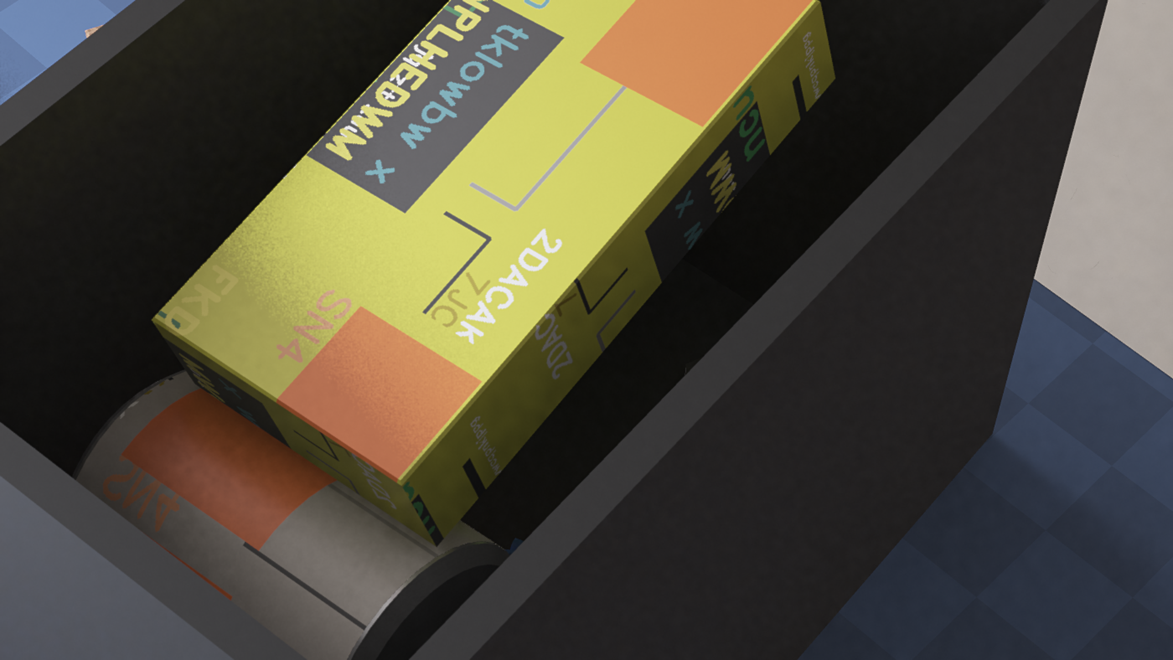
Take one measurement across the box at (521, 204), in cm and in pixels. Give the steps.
Physical size ≈ 9.6 cm
Edge pixels: (375, 80), (640, 306)
Apparent size = √((640 - 375)² + (306 - 80)²) = 348 px
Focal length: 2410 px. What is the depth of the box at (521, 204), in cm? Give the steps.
Depth = focal length · physical size / apparent size = 2410 · 9.6 / 348 = 66.5 cm
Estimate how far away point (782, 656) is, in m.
0.76
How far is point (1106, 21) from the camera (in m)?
1.81
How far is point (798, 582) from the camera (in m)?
0.73
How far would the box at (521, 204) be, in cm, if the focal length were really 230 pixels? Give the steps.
Depth = focal length · physical size / apparent size = 230 · 9.6 / 348 = 6.3 cm
